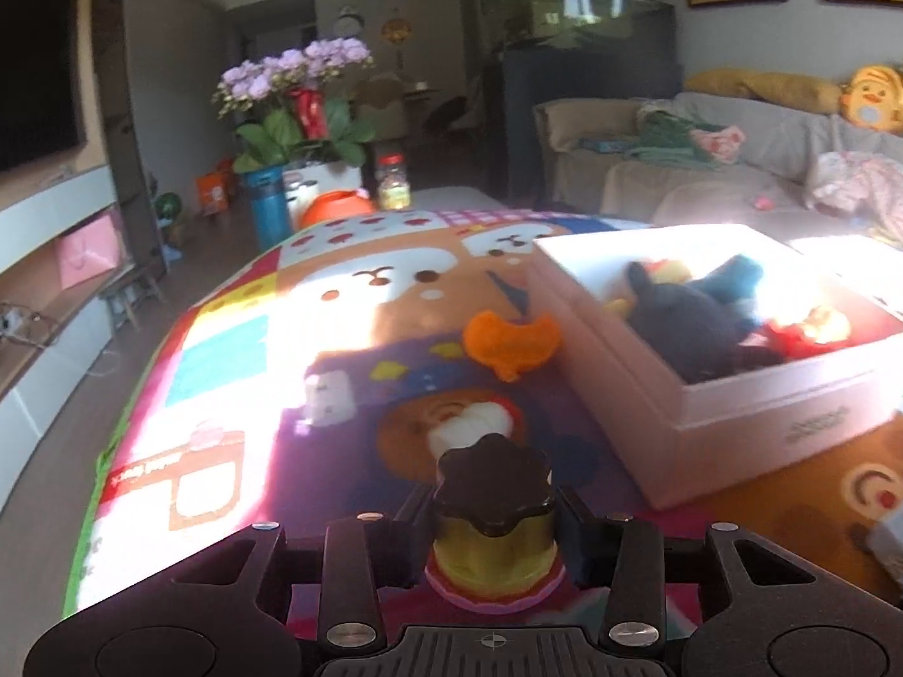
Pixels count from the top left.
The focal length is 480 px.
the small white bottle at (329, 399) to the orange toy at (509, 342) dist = 12.0 centimeters
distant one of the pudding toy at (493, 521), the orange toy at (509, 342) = the orange toy
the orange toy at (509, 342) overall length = 6.0 centimeters
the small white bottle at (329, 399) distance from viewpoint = 29.4 centimeters
